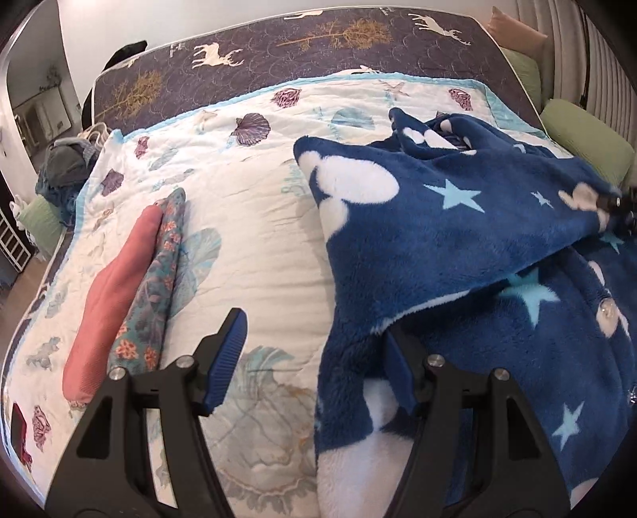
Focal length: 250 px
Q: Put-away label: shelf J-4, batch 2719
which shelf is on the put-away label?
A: It's shelf J-4.
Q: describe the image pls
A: Two black gripper jaws reach over a bed with a shell-print cover, a navy blanket with stars on the right, and folded pink and teal floral cloth on the left.
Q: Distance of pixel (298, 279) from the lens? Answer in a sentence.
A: Pixel (298, 279) appears at a camera distance of 18.3 centimetres.
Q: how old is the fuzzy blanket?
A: Can't tell its age from a photo.
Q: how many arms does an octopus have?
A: An octopus has eight arms.
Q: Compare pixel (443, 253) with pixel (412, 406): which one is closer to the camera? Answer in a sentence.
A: Between pixel (443, 253) and pixel (412, 406), the one closer to the camera is pixel (412, 406).
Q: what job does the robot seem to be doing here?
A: Looks like it's handling or folding fabric items on a bed.
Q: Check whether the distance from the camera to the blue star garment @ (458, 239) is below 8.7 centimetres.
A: no
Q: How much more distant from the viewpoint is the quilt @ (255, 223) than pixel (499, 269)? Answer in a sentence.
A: Seen from the camera, the quilt @ (255, 223) lies further off than pixel (499, 269) by about 13.6 centimetres.
